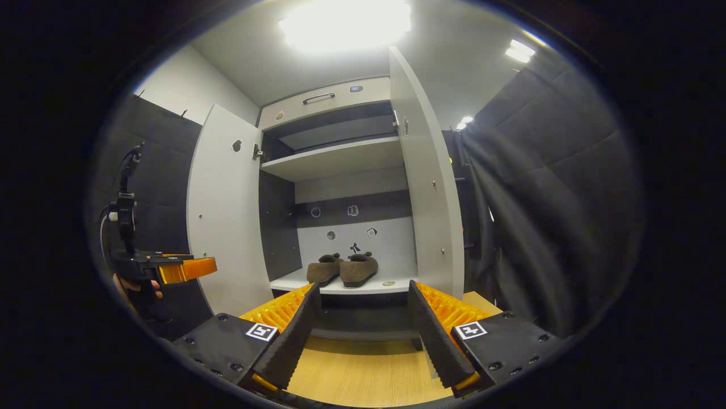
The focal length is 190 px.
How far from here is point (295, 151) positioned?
0.773 meters

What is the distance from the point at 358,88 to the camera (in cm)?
49.6

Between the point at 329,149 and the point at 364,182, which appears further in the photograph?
the point at 364,182

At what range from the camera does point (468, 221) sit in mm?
1045

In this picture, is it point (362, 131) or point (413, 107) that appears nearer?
point (413, 107)

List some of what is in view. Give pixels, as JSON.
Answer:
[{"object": "pale wood floor", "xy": [363, 369]}]

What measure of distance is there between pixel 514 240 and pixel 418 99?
3.334ft

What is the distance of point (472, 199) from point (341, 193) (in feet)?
2.953

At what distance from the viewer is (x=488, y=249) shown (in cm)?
95.8

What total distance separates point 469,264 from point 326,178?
103.4cm

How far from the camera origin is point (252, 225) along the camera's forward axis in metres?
0.475

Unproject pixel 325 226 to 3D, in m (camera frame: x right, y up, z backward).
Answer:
(-0.166, -0.089, -0.759)

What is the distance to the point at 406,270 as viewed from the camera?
0.594m

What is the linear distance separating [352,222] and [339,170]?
252mm

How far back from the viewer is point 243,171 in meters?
0.450

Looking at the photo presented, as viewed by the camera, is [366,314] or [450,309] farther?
[366,314]

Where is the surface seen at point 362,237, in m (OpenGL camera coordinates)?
(-0.008, -0.132, -0.730)

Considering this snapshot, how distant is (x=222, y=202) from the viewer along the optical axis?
0.358 metres
